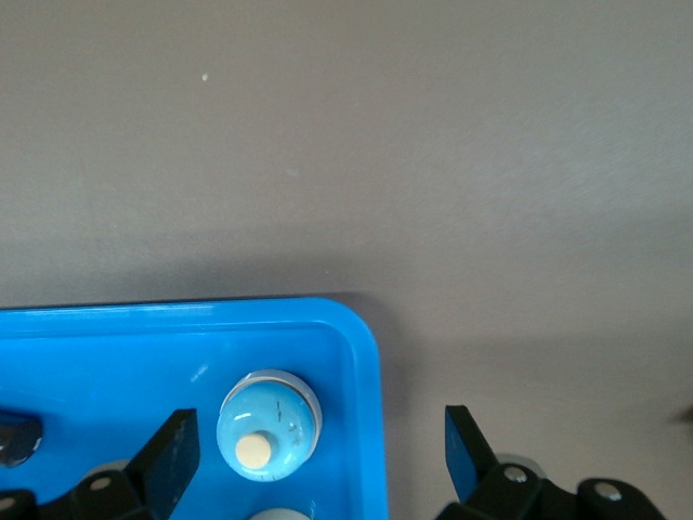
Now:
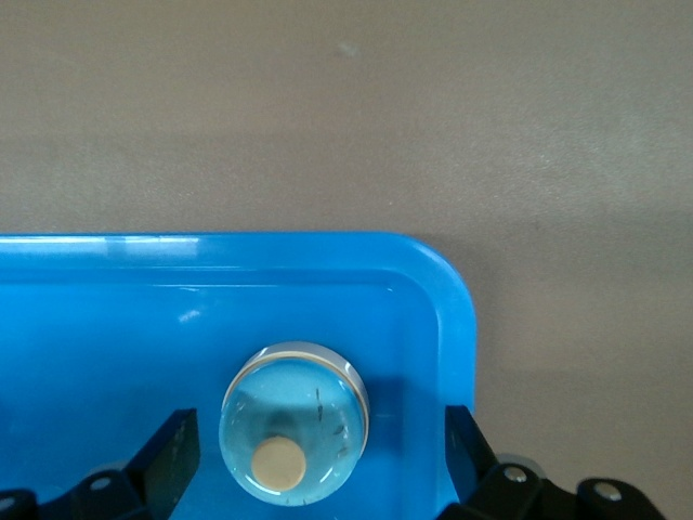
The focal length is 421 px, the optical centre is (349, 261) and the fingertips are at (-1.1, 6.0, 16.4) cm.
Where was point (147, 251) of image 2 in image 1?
[162, 315]
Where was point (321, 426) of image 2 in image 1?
[280, 425]
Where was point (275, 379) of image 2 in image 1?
[252, 396]
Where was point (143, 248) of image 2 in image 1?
[160, 313]
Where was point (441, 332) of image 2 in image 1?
[356, 362]
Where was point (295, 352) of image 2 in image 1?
[265, 377]
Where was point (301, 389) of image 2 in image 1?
[268, 402]
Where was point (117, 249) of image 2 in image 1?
[144, 316]
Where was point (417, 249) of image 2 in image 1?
[337, 309]
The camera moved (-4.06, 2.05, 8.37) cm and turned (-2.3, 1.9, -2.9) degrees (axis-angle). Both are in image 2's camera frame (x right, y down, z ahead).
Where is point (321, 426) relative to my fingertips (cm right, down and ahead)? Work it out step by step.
In image 1: (280, 425)
Lens distortion: small
With the camera's turn undone = (280, 425) rotated by (2.3, -1.9, 2.9) degrees = (259, 403)
Parallax in x = 259 − 321 = -62 px
Pixels from centre = 259 − 349 = -90 px
Depth = (focal length × move right − pixels from centre × move ahead) / parallax = (421 × (-4.06) − (-90) × 8.37) / (-62) = (-1709.26 − (-753.3)) / (-62) = -955.96 / (-62) = 15.4 cm
Right of the camera = (x − centre x) × depth / focal length = (321 − 349) × 15.4 / 421 = -1.0 cm
Down from the camera = (y − centre y) × depth / focal length = (426 − 261) × 15.4 / 421 = 6.0 cm
Offset = (right, down, depth) − fingertips = (-1.0, 6.0, 15.4) − (-1.1, 6.0, 16.4) = (0.1, 0.0, -1.0) cm
Is that point where the fingertips would close? yes
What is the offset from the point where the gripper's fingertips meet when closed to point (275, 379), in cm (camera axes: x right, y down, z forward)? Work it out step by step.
In image 1: (252, 396)
Lens distortion: small
With the camera's turn undone = (252, 396) rotated by (2.3, -1.9, 2.9) degrees = (232, 373)
Parallax in x = 232 − 275 = -43 px
Pixels from centre = 232 − 349 = -117 px
Depth = (focal length × move right − pixels from centre × move ahead) / parallax = (421 × (-4.06) − (-117) × 8.37) / (-43) = (-1709.26 − (-979.29)) / (-43) = -729.97 / (-43) = 17.0 cm
Right of the camera = (x − centre x) × depth / focal length = (275 − 349) × 17.0 / 421 = -3.0 cm
Down from the camera = (y − centre y) × depth / focal length = (379 − 261) × 17.0 / 421 = 4.8 cm
Offset = (right, down, depth) − fingertips = (-3.0, 4.8, 17.0) − (-1.1, 6.0, 16.4) = (-1.9, -1.2, 0.6) cm
Is that point where the fingertips would close? maybe
